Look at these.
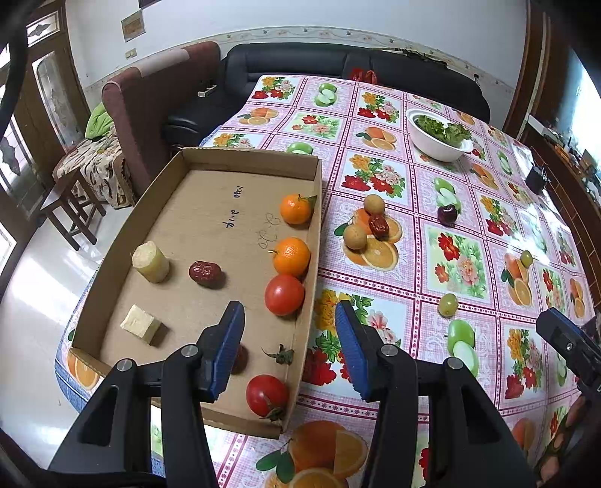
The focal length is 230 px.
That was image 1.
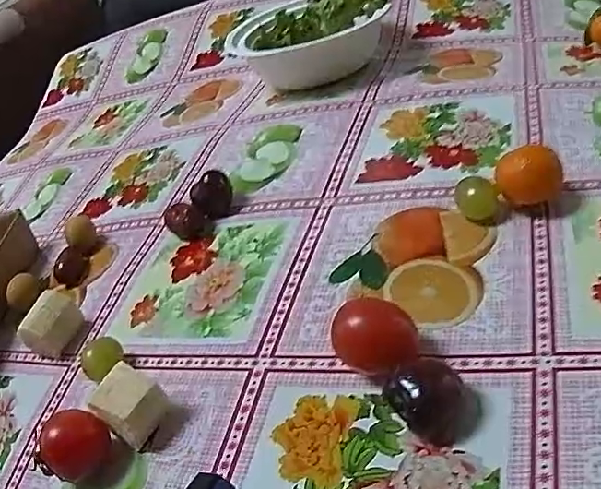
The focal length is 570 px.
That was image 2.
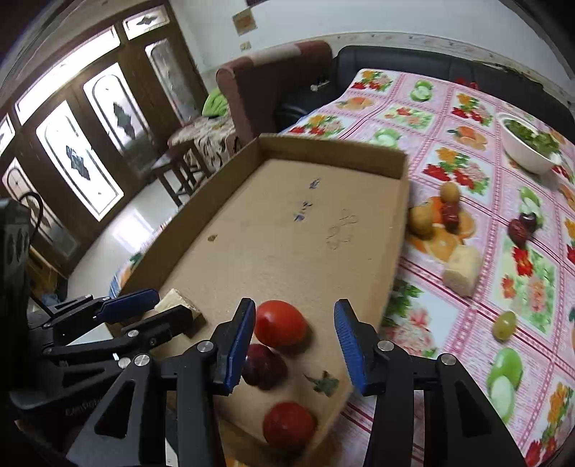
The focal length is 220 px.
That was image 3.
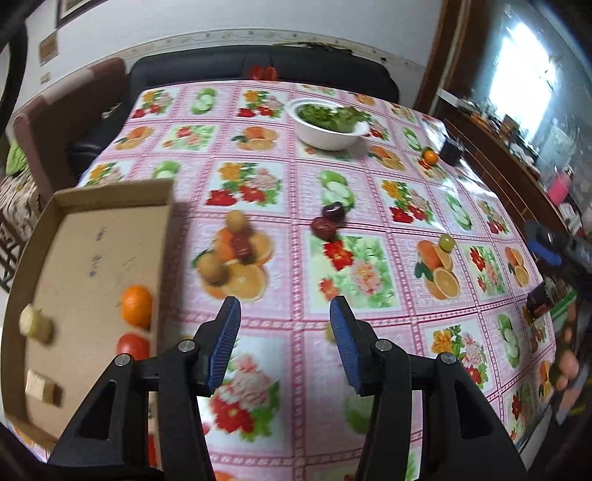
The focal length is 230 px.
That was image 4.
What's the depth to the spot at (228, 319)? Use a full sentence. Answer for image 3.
In camera coordinates, the spot at (228, 319) has a depth of 6.7 inches.
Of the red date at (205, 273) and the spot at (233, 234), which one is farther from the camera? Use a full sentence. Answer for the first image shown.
Of the pair the spot at (233, 234) and the red date at (205, 273), the one farther out is the spot at (233, 234).
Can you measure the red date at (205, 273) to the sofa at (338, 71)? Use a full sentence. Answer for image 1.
The straight-line distance between the red date at (205, 273) and the sofa at (338, 71) is 57.8 inches.
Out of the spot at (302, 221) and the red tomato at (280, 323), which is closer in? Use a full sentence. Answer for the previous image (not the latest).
Comparing the spot at (302, 221) with the red tomato at (280, 323), the nearer to the camera is the red tomato at (280, 323).
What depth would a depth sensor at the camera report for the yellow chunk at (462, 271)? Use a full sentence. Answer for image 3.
The camera depth at the yellow chunk at (462, 271) is 5.1 inches.
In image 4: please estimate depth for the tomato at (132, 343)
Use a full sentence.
From where the picture was taken, the tomato at (132, 343) is about 5.1 inches away.
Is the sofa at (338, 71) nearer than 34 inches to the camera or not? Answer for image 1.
No
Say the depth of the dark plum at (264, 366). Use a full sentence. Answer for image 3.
Looking through the camera, the dark plum at (264, 366) is about 4.9 inches away.
